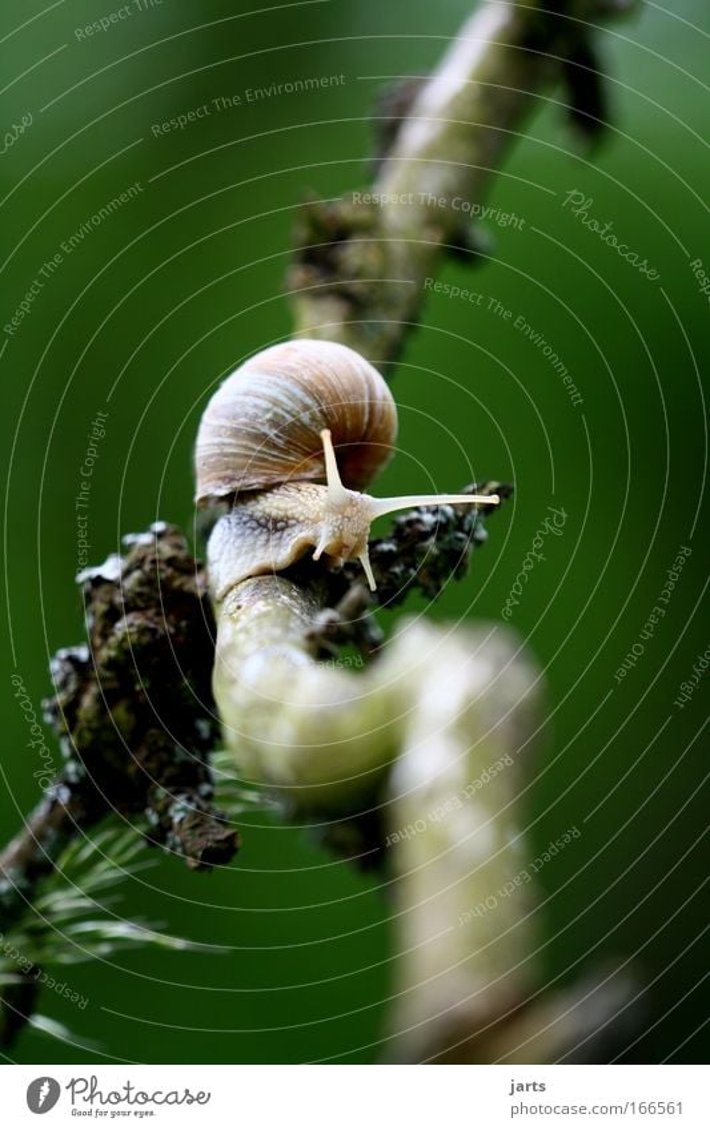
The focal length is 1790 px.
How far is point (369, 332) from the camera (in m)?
0.35
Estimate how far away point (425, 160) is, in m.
0.38
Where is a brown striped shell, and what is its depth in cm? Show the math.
Location: (293, 421)
Opposite edges: (195, 453), (389, 391)
Size in the image = sqrt((389 - 195)^2 + (453 - 391)^2) = 204 px
Physical size ≈ 3.4 cm
Distance from the camera = focal length * physical size / size in the image = 1790 * 3.4 / 204 = 29.8 cm
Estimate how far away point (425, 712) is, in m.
0.24
